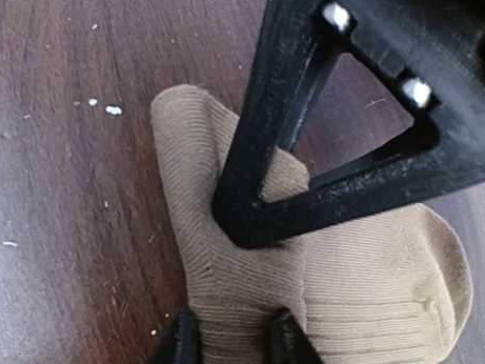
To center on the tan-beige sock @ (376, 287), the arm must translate right.
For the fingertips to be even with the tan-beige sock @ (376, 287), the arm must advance 25 millimetres.
